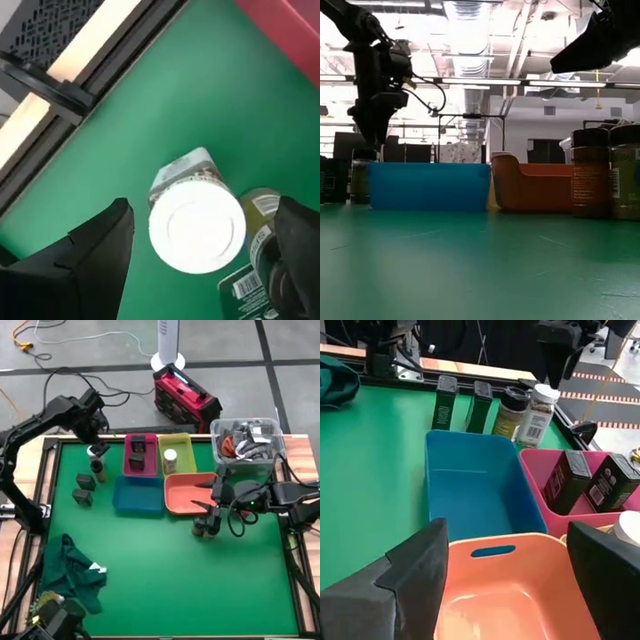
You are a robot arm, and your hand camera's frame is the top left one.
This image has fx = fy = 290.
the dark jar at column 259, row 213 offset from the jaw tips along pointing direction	7.3 cm.
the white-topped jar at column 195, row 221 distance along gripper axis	2.5 cm.
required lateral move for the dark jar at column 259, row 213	Right.
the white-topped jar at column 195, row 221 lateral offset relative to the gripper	Left 0.1 cm.
